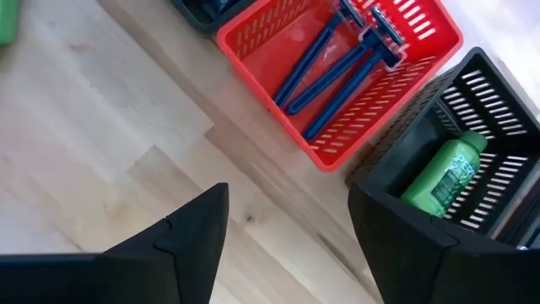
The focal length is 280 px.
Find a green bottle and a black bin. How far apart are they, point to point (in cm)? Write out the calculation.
Green bottle: at (441, 181), depth ≈ 23.4 cm
Black bin: at (467, 100), depth ≈ 24.8 cm
Difference across the image ≈ 7.9 cm
Depth difference = 24.8 − 23.4 = 1.4 cm
Distance = √(difference across the image² + depth difference²) = √(7.9² + 1.4²) = 8.0 cm
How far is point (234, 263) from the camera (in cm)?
22.1
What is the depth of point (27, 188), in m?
0.189
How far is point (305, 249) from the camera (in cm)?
23.4
